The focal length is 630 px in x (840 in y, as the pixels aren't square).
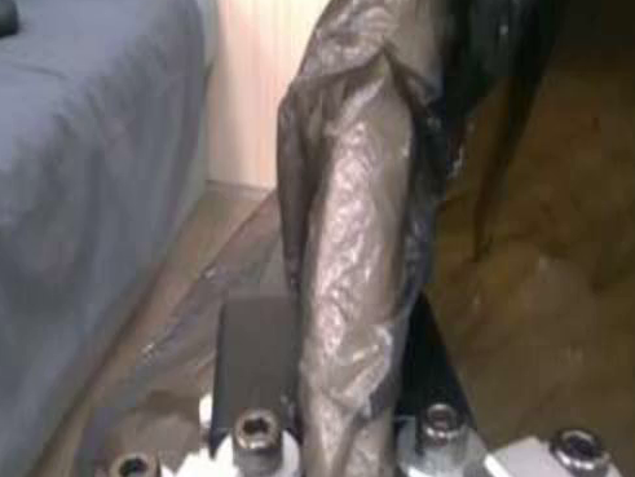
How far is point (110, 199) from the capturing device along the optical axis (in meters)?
0.645

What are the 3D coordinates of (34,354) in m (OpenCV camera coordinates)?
(-0.248, 0.077, 0.533)

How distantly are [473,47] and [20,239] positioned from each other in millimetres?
478

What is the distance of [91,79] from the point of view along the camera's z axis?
635 millimetres

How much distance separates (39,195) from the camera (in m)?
0.535

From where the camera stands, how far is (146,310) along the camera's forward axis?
0.846 m

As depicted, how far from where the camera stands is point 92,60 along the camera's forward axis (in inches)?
25.89

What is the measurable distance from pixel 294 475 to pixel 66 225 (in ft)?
1.739

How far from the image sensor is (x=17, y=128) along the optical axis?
21.31 inches

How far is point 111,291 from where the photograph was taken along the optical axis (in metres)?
0.659

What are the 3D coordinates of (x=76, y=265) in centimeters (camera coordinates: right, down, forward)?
(-23.2, 2.0, 59.2)

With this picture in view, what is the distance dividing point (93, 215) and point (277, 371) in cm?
54.6

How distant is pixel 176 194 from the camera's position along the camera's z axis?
82.7 cm

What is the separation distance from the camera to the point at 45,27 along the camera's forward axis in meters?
0.707

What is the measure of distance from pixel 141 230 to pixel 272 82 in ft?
1.197

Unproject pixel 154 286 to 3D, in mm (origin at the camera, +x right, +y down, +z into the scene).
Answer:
(-231, 52, 878)
